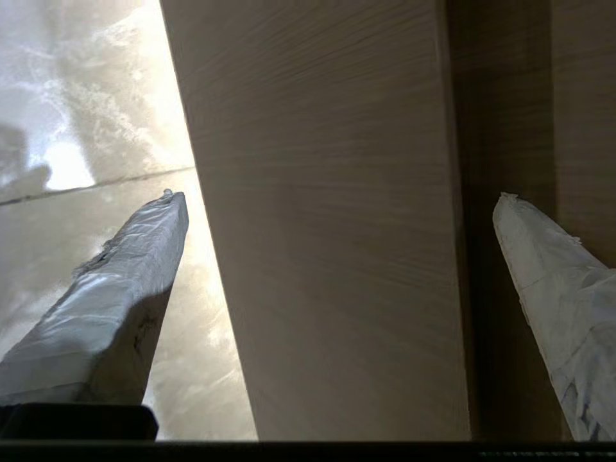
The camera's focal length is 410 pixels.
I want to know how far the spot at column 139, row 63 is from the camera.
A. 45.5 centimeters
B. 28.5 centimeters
A

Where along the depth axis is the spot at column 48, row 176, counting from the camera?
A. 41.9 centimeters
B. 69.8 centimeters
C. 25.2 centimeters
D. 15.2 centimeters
A

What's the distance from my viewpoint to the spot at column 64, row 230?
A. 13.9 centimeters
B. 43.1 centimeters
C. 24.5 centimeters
B

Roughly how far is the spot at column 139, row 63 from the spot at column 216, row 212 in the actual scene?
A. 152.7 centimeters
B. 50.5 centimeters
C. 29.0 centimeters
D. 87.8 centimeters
C

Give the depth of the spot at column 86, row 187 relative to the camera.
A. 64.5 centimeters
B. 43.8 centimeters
B

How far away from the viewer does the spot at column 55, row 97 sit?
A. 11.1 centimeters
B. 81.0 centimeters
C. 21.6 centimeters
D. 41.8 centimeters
D

